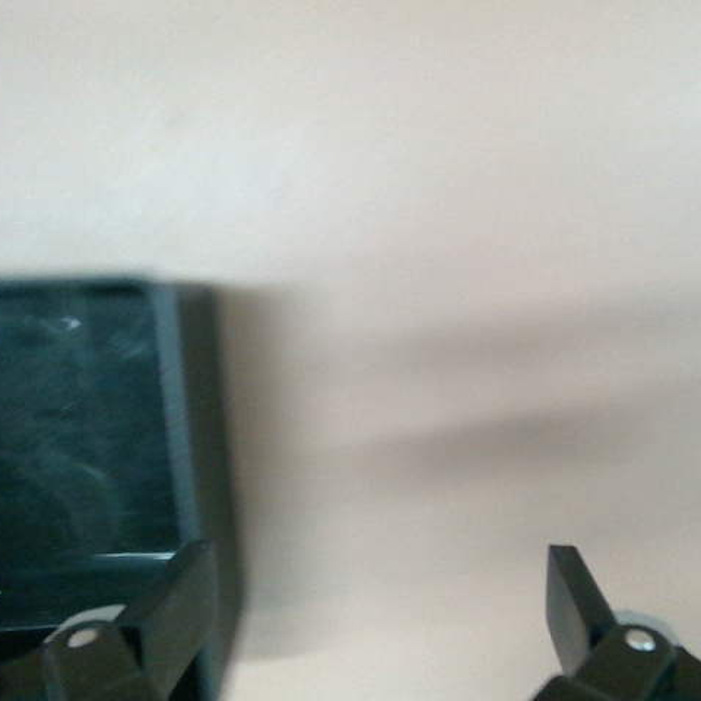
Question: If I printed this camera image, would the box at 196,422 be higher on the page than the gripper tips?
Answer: Yes.

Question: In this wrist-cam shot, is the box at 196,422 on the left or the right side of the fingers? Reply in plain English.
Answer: Relative to the end effector, the box at 196,422 falls on the left.

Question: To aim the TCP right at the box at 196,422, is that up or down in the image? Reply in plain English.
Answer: Per the wrist feed, pointing the jaws at the box at 196,422 needs a move up.

